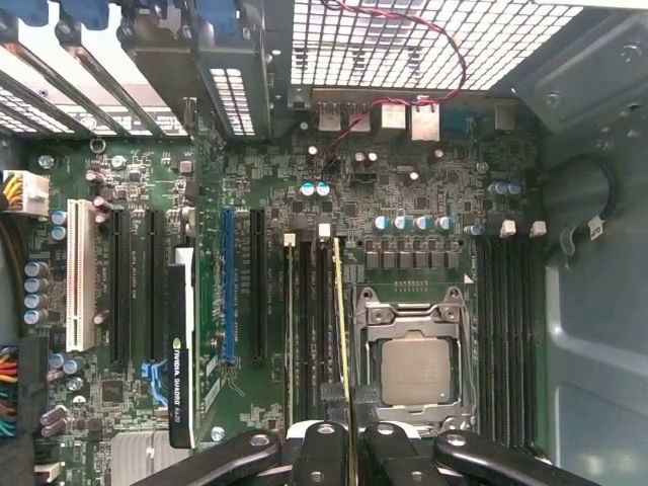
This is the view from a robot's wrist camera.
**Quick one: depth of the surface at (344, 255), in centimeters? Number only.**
25.3

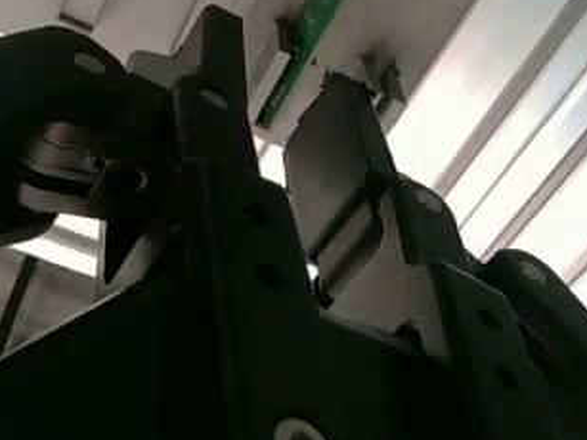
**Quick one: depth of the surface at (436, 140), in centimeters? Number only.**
31.6

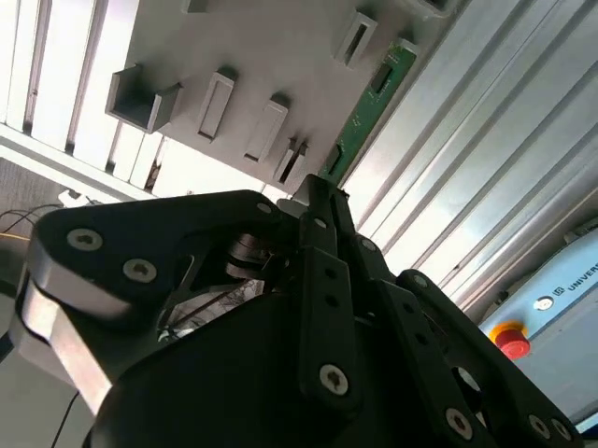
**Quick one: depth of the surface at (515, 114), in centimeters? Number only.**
30.4

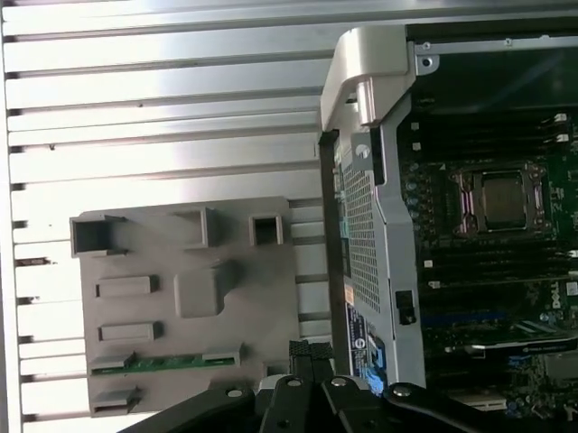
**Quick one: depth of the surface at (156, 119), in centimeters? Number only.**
37.8

